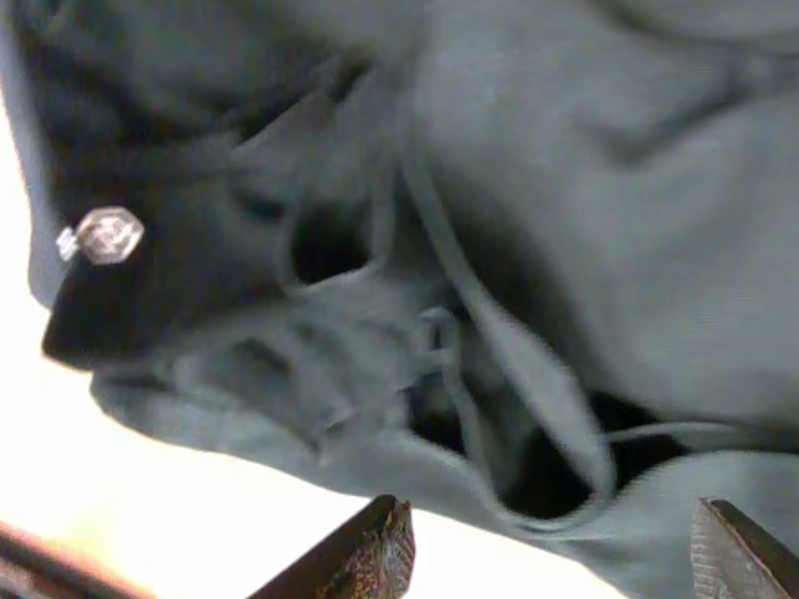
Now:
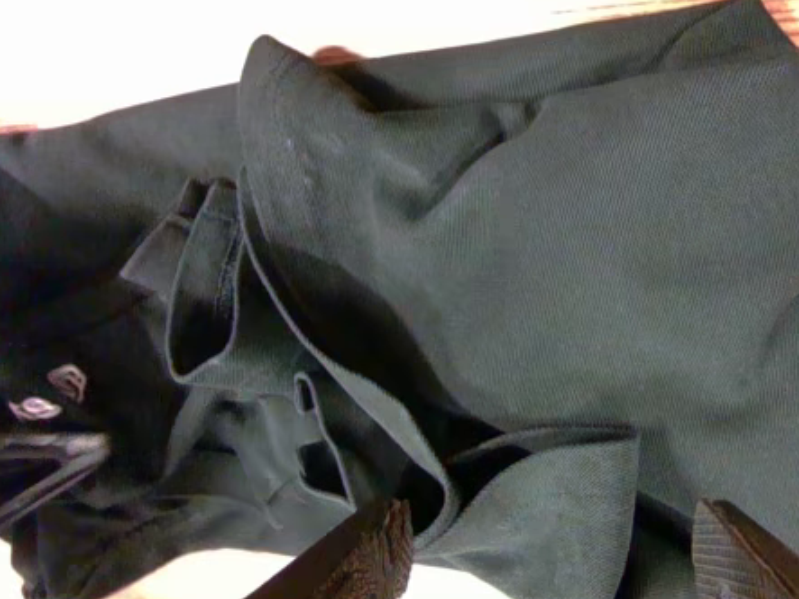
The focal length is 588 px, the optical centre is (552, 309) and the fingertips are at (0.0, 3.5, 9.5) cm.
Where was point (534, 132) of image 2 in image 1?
[797, 97]
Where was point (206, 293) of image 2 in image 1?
[334, 199]
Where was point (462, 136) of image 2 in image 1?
[696, 82]
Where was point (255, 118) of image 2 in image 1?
[461, 4]
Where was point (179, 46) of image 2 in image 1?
out of view
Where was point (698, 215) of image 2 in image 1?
out of view
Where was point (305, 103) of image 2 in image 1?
[529, 4]
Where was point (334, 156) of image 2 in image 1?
[537, 69]
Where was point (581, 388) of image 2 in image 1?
[773, 389]
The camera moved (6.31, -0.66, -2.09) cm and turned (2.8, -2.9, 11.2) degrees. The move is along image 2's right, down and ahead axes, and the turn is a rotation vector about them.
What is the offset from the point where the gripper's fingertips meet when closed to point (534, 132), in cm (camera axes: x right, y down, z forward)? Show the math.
In image 1: (797, 97)
Lens distortion: small
With the camera's turn undone = (797, 97) rotated by (-2.8, 2.9, -11.2) degrees = (784, 79)
Parallax in x = 784 - 534 = 250 px
Pixels from centre = 784 - 552 = 232 px
Depth = (focal length · move right - pixels from centre · move ahead) / parallax = (588 · 6.31 - 232 · (-2.09)) / 250 = (3710.28 - (-484.88)) / 250 = 4195.16 / 250 = 16.8 cm
Right of the camera = (x - centre x) · depth / focal length = (534 - 552) · 16.8 / 588 = -0.5 cm
Down from the camera = (y - centre y) · depth / focal length = (132 - 309) · 16.8 / 588 = -5.1 cm
From the fingertips = (right, down, depth) - fingertips = (-0.5, -5.1, 16.8) - (0.0, 3.5, 9.5) = (-0.5, -8.6, 7.3) cm
Would closing now pinch that exact spot? no
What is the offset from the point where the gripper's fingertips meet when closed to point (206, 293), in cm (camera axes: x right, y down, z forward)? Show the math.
In image 1: (334, 199)
Lens distortion: small
With the camera's turn undone = (334, 199) rotated by (-2.8, 2.9, -11.2) degrees = (354, 270)
Parallax in x = 354 - 206 = 148 px
Pixels from centre = 354 - 552 = -198 px
Depth = (focal length · move right - pixels from centre · move ahead) / parallax = (588 · 6.31 - (-198) · (-2.09)) / 148 = (3710.28 - 413.82) / 148 = 3296.46 / 148 = 22.3 cm
Right of the camera ≈ -13.3 cm
Down from the camera ≈ -0.6 cm
From the fingertips = (right, down, depth) - fingertips = (-13.3, -0.6, 22.3) - (0.0, 3.5, 9.5) = (-13.3, -4.1, 12.8) cm
Would closing now pinch that exact spot? no
